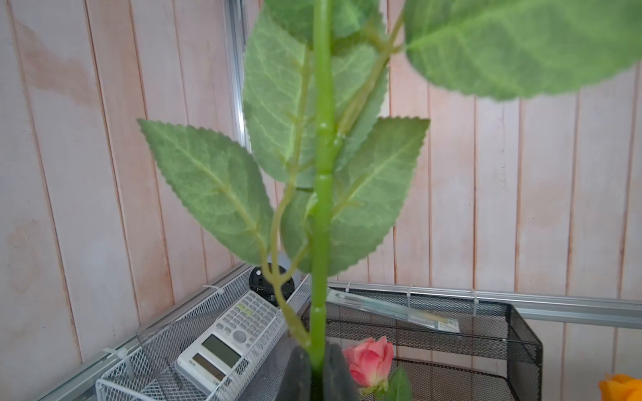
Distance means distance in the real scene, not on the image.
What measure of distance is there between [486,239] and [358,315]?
0.855 ft

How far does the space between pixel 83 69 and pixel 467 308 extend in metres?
0.620

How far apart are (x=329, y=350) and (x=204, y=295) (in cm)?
38.5

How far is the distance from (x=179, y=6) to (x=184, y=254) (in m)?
0.364

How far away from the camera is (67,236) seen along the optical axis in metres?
0.275

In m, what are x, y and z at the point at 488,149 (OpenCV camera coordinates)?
(0.285, -0.081, 0.462)

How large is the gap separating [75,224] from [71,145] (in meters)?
0.079

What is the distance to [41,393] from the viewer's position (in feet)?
0.808

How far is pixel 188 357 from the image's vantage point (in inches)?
11.69

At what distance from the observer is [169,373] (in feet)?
0.963

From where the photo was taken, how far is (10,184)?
23.6 centimetres

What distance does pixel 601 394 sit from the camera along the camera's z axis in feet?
0.935

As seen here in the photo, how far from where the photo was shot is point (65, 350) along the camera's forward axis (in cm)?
26.9

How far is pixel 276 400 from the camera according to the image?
69mm

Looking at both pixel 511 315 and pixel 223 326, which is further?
pixel 511 315

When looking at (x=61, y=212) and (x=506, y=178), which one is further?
(x=506, y=178)

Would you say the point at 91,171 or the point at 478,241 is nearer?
the point at 91,171

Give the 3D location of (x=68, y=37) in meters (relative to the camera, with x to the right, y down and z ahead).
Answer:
(-0.269, -0.163, 0.280)

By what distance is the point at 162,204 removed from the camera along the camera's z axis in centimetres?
38.3

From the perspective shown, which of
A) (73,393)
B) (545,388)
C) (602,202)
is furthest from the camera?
(545,388)

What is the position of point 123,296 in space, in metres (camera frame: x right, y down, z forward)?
(-0.246, 0.111, 0.326)

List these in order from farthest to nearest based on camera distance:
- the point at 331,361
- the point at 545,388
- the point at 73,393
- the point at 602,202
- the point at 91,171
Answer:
the point at 545,388 → the point at 602,202 → the point at 91,171 → the point at 73,393 → the point at 331,361

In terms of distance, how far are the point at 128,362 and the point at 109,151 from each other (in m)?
0.228
